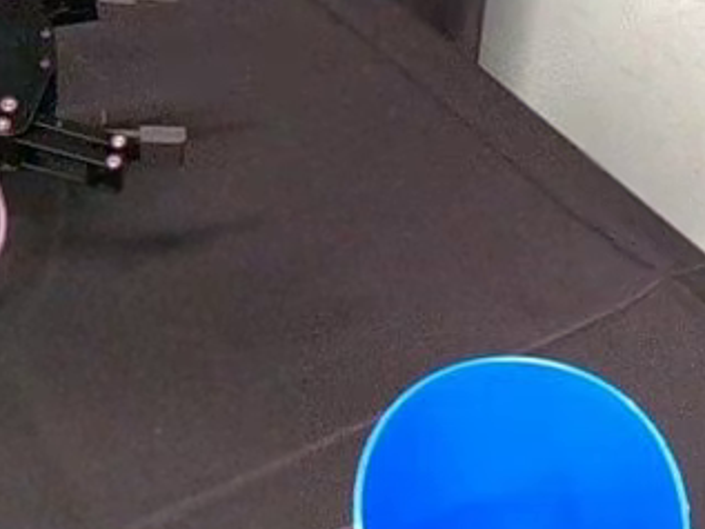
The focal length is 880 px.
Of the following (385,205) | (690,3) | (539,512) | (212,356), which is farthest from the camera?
(690,3)

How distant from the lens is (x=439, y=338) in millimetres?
414

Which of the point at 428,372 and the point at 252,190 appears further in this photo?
the point at 252,190

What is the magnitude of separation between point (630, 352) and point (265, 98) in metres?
0.281

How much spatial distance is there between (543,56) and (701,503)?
27.61 inches

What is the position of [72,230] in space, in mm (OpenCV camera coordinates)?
(-139, -17, 458)

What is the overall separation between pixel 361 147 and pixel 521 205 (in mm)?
103

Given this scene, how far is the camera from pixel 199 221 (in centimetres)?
47.0

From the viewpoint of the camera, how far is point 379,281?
443 millimetres

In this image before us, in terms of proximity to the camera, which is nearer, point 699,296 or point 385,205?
point 699,296

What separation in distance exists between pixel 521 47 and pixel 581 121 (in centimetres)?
12.6

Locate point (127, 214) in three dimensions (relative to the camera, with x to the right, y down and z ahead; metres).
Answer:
(-0.115, -0.026, 0.470)

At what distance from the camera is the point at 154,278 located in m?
0.435

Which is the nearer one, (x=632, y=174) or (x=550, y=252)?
(x=550, y=252)

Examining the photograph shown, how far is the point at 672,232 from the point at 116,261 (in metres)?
0.301

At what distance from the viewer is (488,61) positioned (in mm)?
1061

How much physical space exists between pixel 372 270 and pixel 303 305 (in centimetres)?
4.4

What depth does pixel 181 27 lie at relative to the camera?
62.3 centimetres

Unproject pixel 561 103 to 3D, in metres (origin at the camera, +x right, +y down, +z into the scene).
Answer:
(0.232, -0.179, 0.957)

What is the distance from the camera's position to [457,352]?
40.9 centimetres

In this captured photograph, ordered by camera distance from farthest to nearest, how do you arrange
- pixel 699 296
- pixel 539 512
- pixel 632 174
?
pixel 632 174
pixel 699 296
pixel 539 512

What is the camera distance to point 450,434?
176mm

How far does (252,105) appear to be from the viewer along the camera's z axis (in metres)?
0.557
